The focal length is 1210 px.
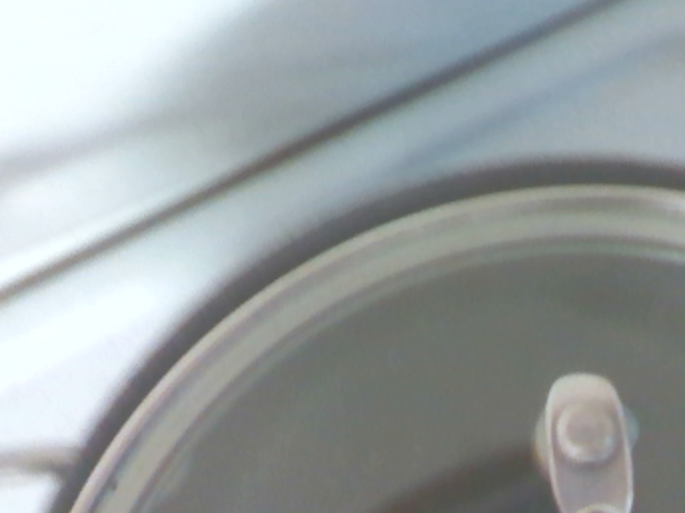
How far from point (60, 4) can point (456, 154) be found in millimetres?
127

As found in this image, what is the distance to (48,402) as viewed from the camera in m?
0.30

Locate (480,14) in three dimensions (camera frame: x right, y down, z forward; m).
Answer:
(0.033, -0.058, 0.287)

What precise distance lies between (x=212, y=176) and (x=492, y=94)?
76 mm

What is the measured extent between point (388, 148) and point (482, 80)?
31mm

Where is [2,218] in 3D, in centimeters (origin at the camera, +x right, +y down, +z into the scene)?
(-7.5, -0.9, 27.1)

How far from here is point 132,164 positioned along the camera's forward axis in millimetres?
276

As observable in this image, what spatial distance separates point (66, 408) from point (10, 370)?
0.054 ft

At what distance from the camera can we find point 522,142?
313 millimetres

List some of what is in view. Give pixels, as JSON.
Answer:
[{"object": "glass lid", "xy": [526, 380]}]

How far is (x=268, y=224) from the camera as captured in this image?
12.14 inches

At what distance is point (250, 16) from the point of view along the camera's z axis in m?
0.24

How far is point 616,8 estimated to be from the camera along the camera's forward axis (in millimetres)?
315

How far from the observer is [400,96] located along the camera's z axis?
1.011ft

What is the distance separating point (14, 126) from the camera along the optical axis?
241 mm
